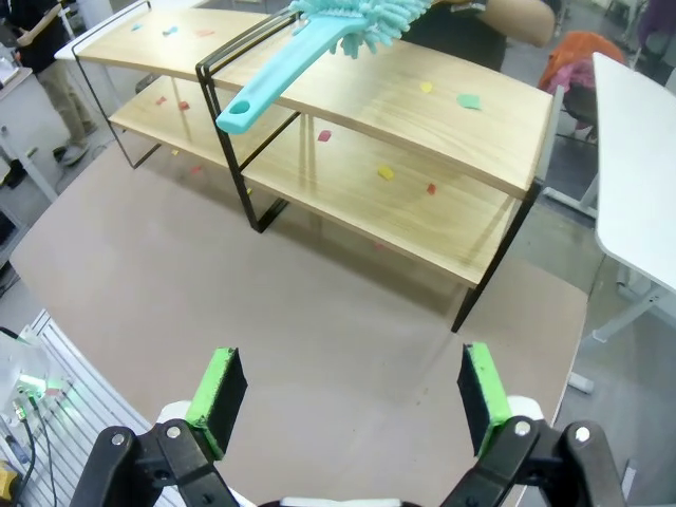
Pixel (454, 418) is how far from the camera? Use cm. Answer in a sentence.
The range from the camera to pixel (454, 418) is 53.0 centimetres.
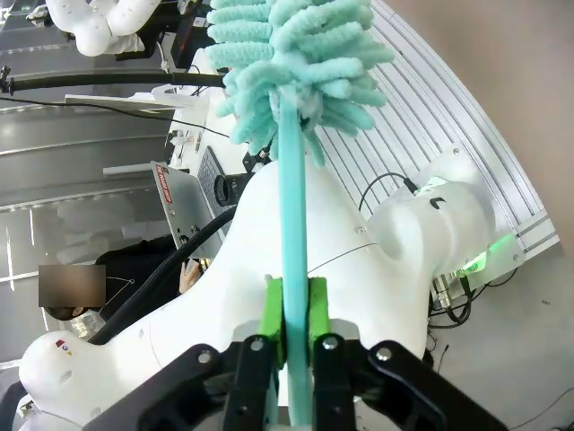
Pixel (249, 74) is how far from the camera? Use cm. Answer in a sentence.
The range from the camera to pixel (249, 74) is 11.5 centimetres.
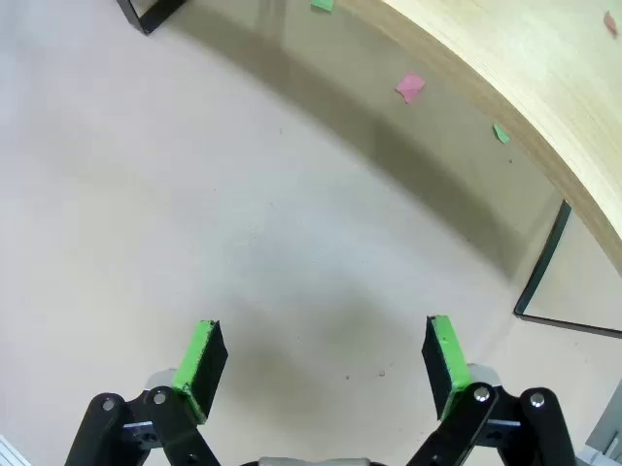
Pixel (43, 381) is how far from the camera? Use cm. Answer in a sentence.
The range from the camera to pixel (43, 381) is 22.0 centimetres.
